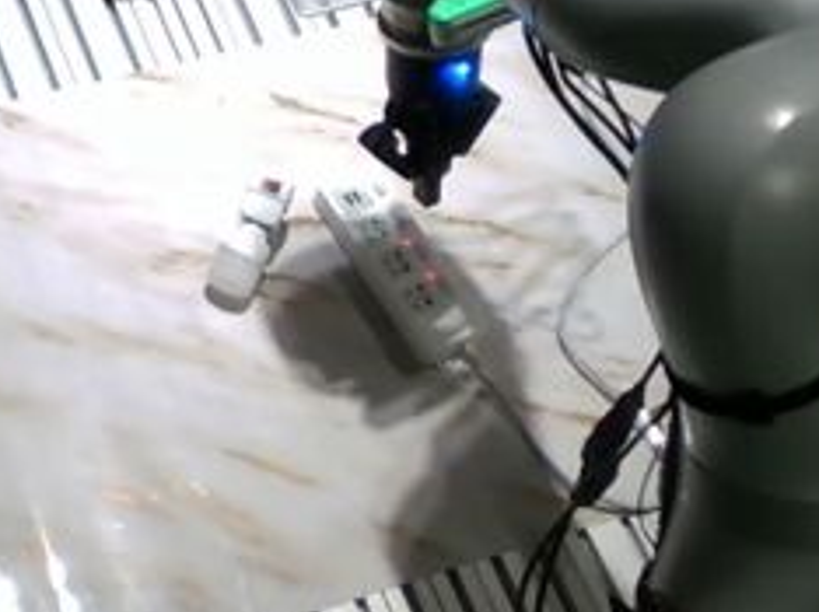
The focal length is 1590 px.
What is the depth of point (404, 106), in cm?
124.6
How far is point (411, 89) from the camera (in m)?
1.228
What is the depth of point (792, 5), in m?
0.869
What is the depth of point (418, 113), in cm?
125.7
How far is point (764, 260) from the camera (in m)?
0.795
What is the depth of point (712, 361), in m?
0.850
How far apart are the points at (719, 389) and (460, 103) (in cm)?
46.2
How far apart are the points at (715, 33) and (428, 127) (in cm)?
37.9
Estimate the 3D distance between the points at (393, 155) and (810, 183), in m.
0.518
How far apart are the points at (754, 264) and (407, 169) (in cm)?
51.7
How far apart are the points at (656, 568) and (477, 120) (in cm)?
46.4
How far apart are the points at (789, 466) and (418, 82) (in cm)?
46.9
